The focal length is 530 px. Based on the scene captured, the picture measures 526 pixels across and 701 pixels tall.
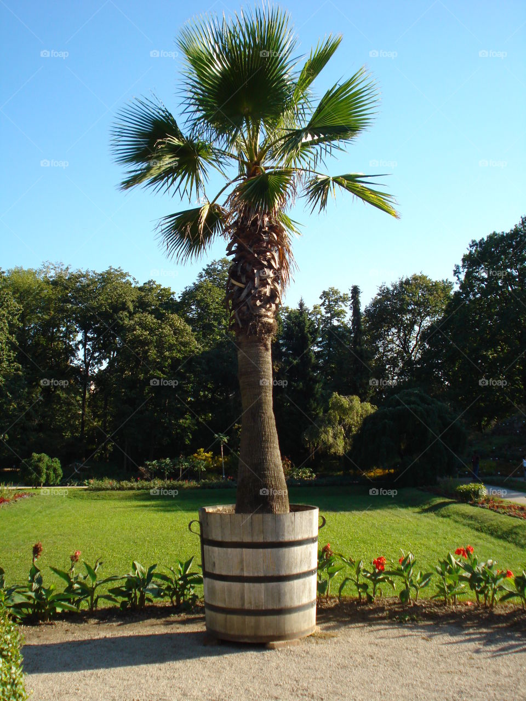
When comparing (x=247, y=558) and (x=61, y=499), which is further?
(x=61, y=499)

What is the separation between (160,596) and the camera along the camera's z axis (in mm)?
5828

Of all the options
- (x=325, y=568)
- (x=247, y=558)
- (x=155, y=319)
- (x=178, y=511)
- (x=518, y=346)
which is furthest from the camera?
(x=155, y=319)

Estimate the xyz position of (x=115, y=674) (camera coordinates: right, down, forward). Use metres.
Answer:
(-1.11, 2.44, 4.01)

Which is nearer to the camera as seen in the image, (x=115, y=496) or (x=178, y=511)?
(x=178, y=511)

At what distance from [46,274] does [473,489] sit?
116 feet

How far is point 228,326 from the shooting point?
5914 millimetres

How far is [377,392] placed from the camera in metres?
40.4

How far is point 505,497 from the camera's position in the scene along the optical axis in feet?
63.1

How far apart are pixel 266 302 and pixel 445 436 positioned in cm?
2124

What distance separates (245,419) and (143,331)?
29207 millimetres

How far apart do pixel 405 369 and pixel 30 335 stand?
27.4m

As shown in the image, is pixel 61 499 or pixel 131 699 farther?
pixel 61 499

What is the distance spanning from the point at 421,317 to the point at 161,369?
69.0 ft

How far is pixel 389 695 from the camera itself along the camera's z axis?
362 cm

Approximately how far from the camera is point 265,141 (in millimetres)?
6422

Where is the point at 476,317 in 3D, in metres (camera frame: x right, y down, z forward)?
(12.75, -1.98, 31.84)

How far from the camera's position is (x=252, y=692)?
3.69 meters

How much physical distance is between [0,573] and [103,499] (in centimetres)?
1635

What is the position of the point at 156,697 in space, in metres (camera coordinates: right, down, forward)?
(-0.72, 2.35, 3.60)

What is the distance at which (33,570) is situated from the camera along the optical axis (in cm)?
561

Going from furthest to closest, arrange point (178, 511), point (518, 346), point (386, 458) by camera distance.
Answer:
point (518, 346), point (386, 458), point (178, 511)

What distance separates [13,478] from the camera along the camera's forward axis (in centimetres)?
3116
